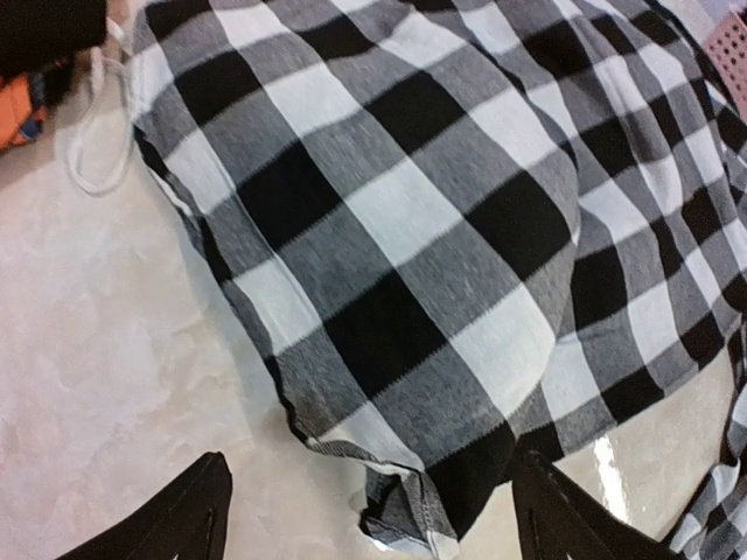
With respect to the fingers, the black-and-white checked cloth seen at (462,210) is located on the right.
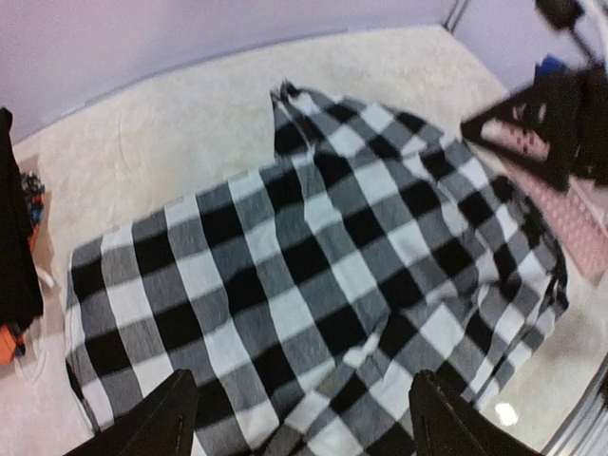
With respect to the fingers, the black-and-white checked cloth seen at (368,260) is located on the right.
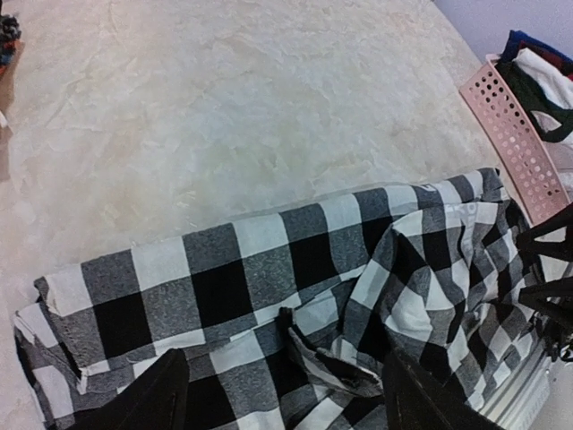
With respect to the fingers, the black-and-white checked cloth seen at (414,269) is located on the right.
